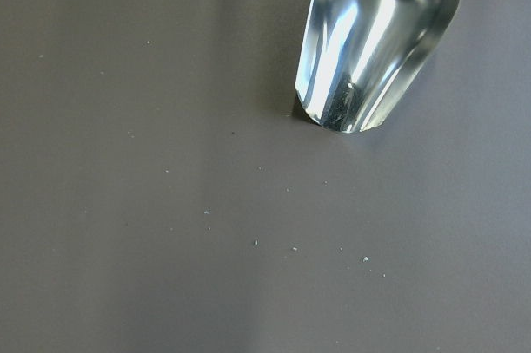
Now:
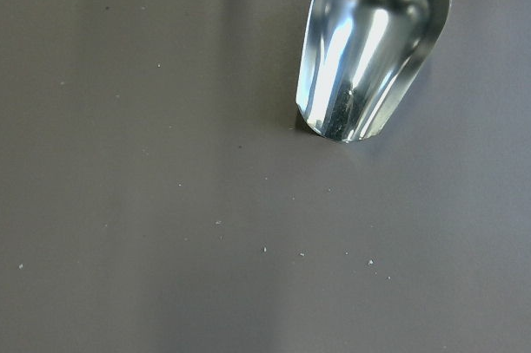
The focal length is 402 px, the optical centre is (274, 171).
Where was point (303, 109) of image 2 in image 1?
[303, 96]
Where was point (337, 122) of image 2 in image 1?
[337, 111]
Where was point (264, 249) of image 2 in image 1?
[255, 242]
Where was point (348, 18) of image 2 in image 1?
[353, 2]
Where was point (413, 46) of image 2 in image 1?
[419, 36]
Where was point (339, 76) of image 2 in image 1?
[341, 64]
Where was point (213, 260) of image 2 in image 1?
[200, 252]
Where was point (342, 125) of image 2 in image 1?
[342, 114]
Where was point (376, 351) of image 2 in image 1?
[368, 351]
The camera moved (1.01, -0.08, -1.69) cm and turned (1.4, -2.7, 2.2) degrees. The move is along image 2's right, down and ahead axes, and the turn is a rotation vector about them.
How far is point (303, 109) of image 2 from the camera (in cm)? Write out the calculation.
Same point in image 1: (303, 96)
Lens distortion: small
Corrected for the turn = (303, 96) rotated by (-1.4, 2.7, -2.2) degrees = (319, 104)
Shift in x = 319 − 303 = 16 px
Pixels from centre = 319 − 274 = 45 px
Depth = (focal length × move right − pixels from centre × move ahead) / shift = (402 × 1.01 − 45 × (-1.69)) / 16 = (406.02 − (-76.05)) / 16 = 482.07 / 16 = 30.1 cm
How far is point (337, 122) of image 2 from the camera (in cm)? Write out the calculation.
Same point in image 1: (337, 111)
Lens distortion: small
Corrected for the turn = (337, 111) rotated by (-1.4, 2.7, -2.2) degrees = (354, 118)
Shift in x = 354 − 337 = 17 px
Pixels from centre = 354 − 274 = 80 px
Depth = (focal length × move right − pixels from centre × move ahead) / shift = (402 × 1.01 − 80 × (-1.69)) / 17 = (406.02 − (-135.2)) / 17 = 541.22 / 17 = 31.8 cm
